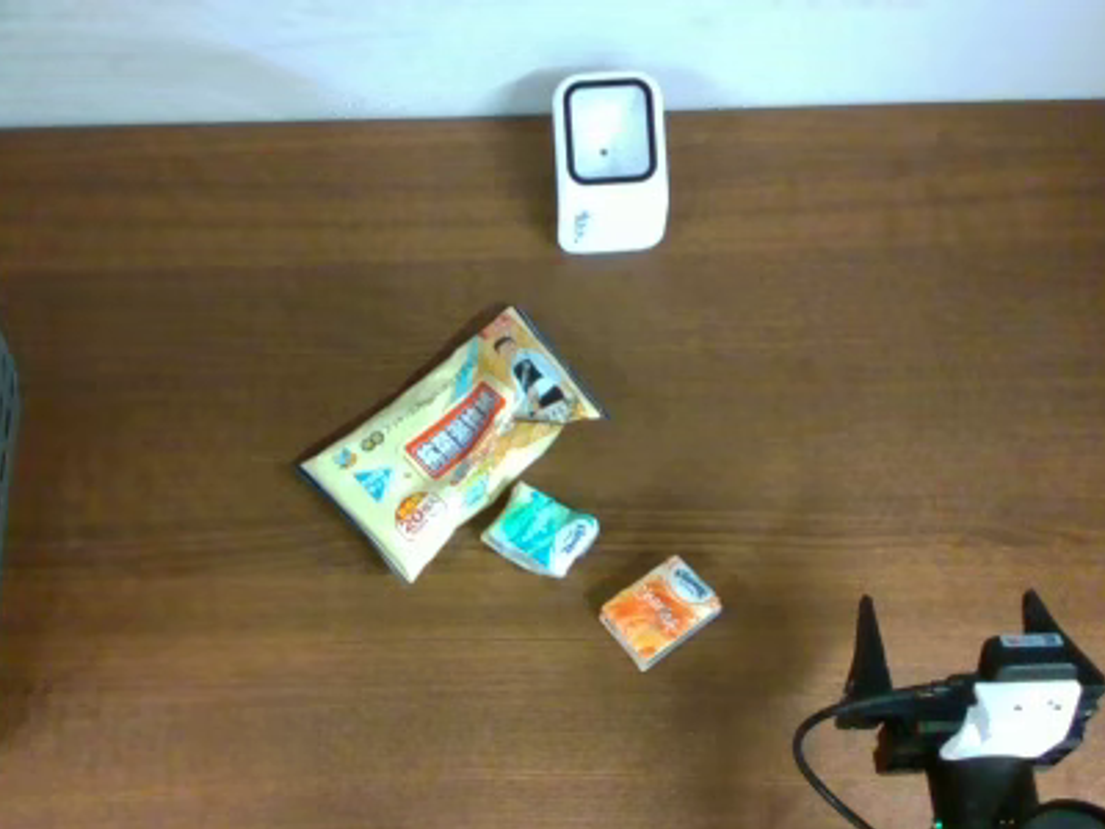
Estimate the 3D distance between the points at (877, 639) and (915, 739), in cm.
6.6
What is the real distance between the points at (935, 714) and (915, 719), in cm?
1.1
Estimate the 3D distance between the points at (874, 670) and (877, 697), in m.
0.02
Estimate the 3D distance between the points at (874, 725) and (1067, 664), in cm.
11.2
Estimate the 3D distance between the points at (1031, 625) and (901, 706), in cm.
12.0
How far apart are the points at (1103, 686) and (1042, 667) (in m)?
0.06
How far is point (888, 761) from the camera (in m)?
0.73
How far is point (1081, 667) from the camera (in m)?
0.71
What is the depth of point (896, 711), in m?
0.71
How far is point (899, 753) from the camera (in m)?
0.72
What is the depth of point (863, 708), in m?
0.71
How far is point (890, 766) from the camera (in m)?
0.74
